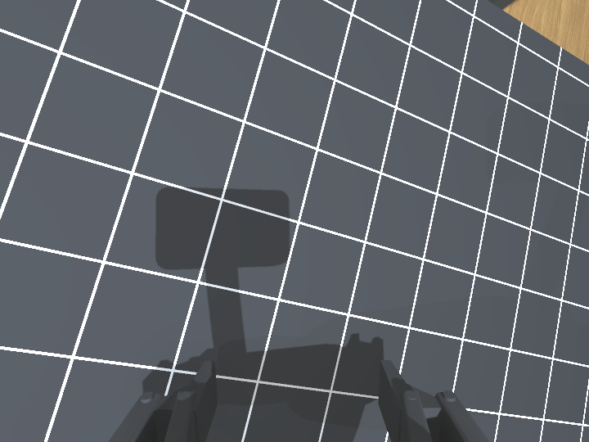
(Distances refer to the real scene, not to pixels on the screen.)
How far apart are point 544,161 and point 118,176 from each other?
0.994ft

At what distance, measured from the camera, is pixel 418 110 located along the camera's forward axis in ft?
0.72

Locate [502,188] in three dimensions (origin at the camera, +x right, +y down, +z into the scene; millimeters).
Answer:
(156, -24, 243)

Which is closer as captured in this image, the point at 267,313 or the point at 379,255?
the point at 267,313

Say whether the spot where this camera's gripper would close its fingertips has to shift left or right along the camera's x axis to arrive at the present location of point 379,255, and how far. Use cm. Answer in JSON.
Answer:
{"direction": "right", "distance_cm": 5.3}

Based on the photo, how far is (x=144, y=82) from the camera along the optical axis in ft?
0.55

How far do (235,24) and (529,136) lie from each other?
233mm

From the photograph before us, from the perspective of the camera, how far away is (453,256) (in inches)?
8.91

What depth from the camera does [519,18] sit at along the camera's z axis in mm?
1102

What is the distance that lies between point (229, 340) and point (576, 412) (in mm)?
288

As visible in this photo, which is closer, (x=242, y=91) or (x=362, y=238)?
(x=242, y=91)

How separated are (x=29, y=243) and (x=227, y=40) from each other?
0.471ft

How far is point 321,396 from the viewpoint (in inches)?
7.55

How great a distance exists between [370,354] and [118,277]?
0.15 meters

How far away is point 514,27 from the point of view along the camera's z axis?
252 mm

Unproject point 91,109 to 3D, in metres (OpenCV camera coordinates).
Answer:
(-0.100, -0.055, 0.159)

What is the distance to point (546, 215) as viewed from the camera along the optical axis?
0.26m

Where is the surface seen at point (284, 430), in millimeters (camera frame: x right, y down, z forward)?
(-6, 119, 184)

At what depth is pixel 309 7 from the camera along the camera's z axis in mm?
198

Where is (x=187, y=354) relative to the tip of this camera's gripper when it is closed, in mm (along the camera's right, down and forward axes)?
(-57, -8, 13)

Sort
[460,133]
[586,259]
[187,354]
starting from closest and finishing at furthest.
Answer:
[187,354], [460,133], [586,259]

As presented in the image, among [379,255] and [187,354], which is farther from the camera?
[379,255]

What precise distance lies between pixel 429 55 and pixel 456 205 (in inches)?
4.17

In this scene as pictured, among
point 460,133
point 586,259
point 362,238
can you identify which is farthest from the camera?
point 586,259

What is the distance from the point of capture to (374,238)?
0.21 metres

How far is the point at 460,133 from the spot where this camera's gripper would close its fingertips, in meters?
0.20
